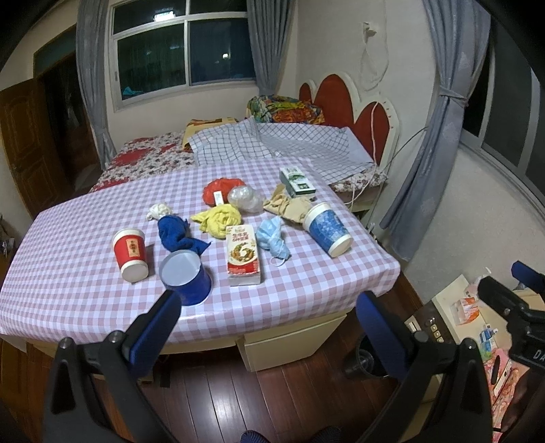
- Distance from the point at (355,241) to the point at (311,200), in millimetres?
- 161 mm
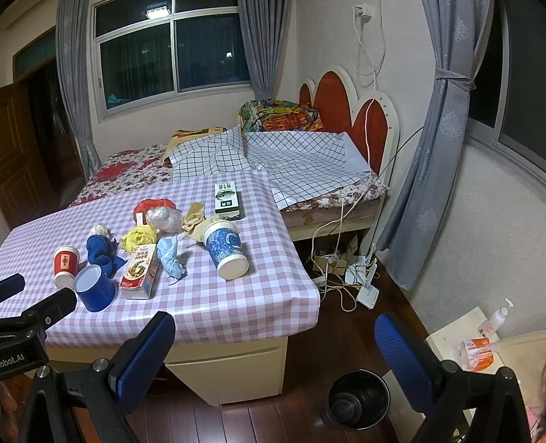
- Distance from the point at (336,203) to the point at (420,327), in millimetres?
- 787 mm
